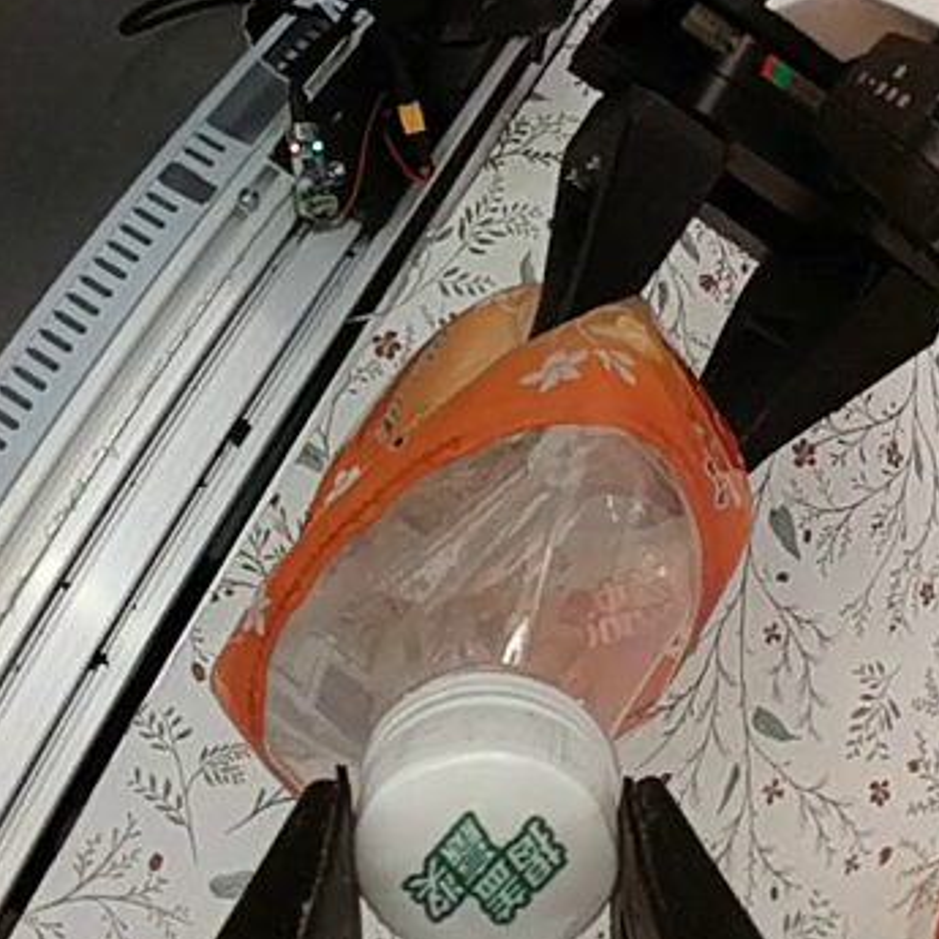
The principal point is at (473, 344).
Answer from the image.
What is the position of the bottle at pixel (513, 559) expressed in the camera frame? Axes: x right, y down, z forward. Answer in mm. [6, 31, 131]
